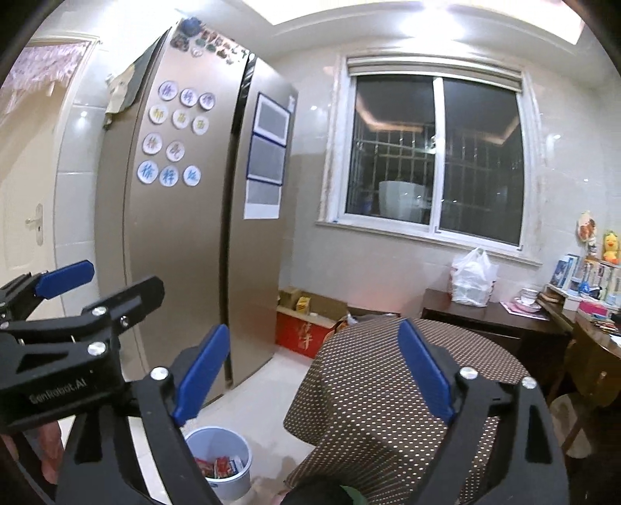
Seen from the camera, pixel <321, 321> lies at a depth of 1470 millimetres.
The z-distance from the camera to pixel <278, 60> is 1631 millimetres.
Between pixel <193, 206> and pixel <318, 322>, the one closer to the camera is pixel <193, 206>.
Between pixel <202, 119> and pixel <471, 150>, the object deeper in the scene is pixel <471, 150>.
